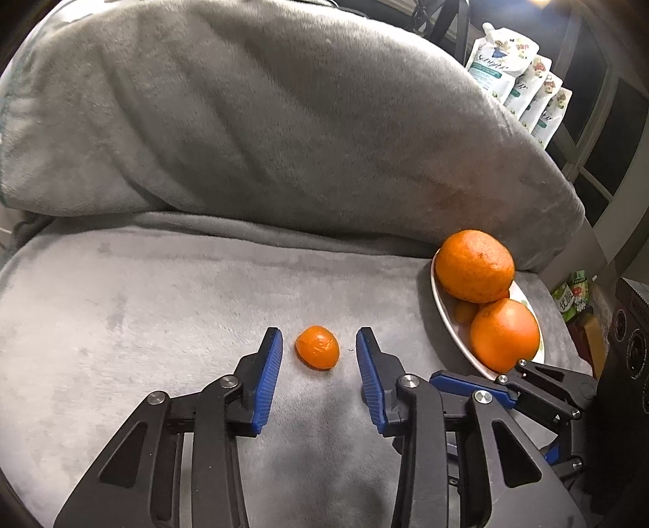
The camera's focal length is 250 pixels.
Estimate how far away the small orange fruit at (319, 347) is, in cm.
15.4
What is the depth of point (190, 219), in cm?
18.7
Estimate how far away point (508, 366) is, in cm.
15.5
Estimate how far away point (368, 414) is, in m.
0.139
